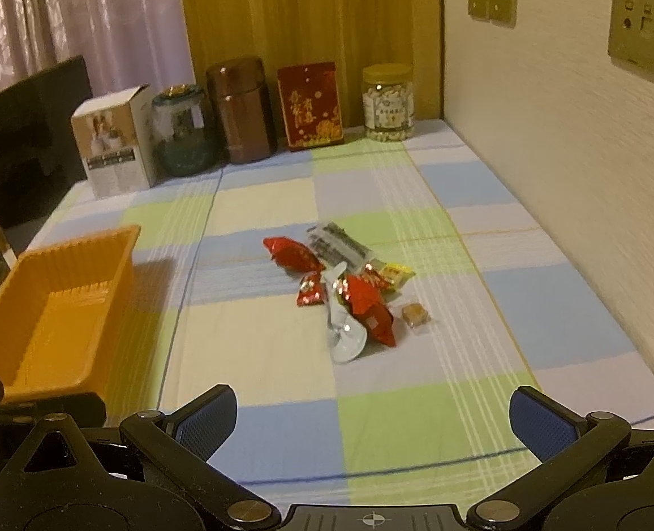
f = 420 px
### Tell me how far into the scene pixel <364, 455> sits, measured from the camera.
(A) 30.4 cm (B) 16.9 cm
A

### Distance between pixel <565, 167> and pixel <364, 455> please
(A) 11.6 cm (B) 21.3 cm (C) 6.3 cm (D) 39.2 cm
D

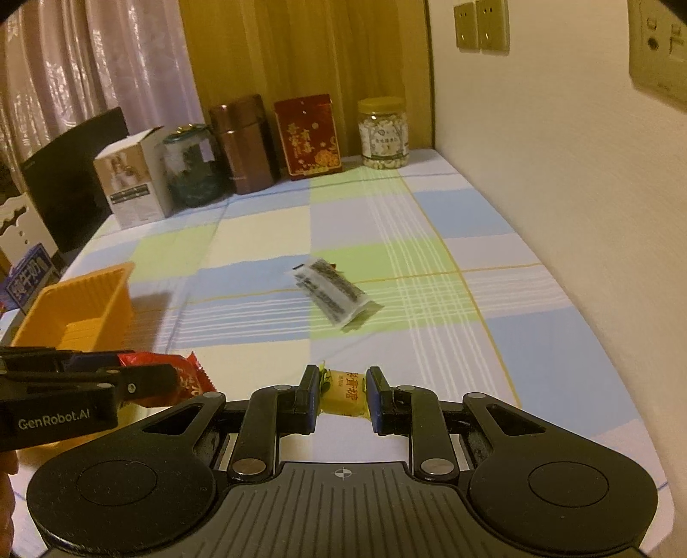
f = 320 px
### Tell me how far into the scene pixel <154, 194> sits, measured from the camera.
(A) 23.9 cm (B) 36.3 cm (C) 55.2 cm (D) 15.7 cm
C

### Distance between pixel <417, 208> and pixel <190, 198> please
(A) 23.1 cm (B) 45.1 cm (C) 11.8 cm (D) 6.1 cm
B

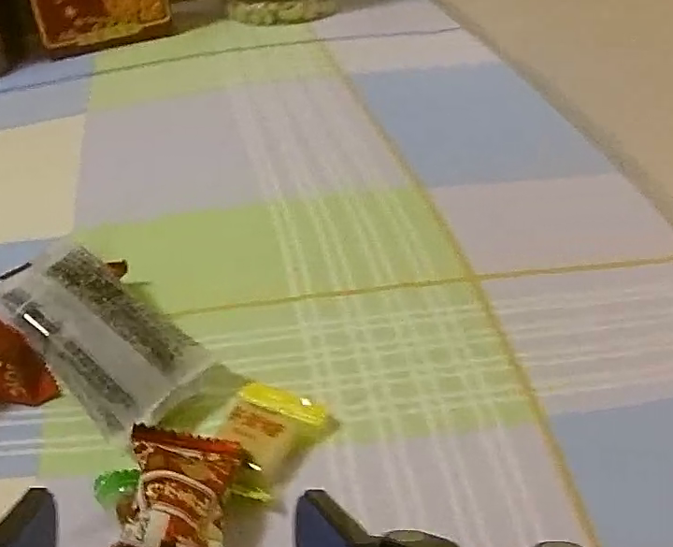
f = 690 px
### Tell me how far into the scene pixel <544, 311> sits, measured from the camera.
(A) 53.7 cm (B) 27.5 cm (C) 14.1 cm
B

### Distance between pixel <361, 458> and pixel <26, 10> please
(A) 87.7 cm (B) 50.2 cm
B

